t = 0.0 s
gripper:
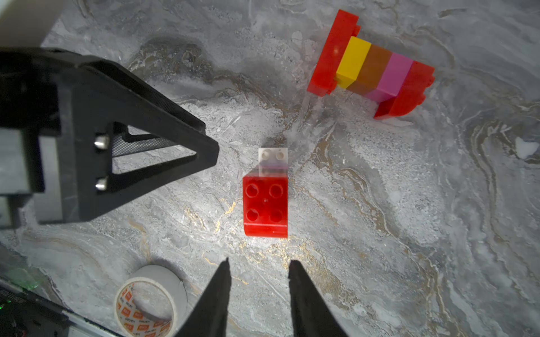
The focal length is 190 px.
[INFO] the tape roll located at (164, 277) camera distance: 24.3 centimetres
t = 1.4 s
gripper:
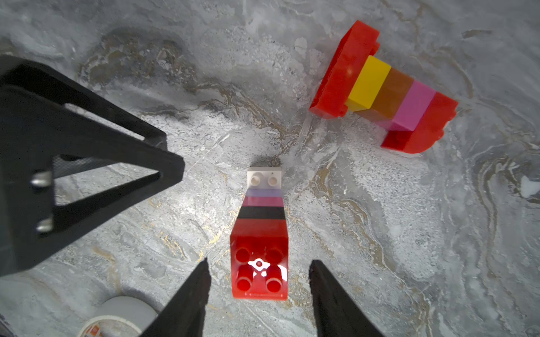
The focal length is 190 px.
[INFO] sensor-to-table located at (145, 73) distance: 18.2 centimetres
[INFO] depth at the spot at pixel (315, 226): 20.0 centimetres
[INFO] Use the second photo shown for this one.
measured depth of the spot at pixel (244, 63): 17.7 centimetres
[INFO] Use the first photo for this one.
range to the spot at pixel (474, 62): 19.0 centimetres
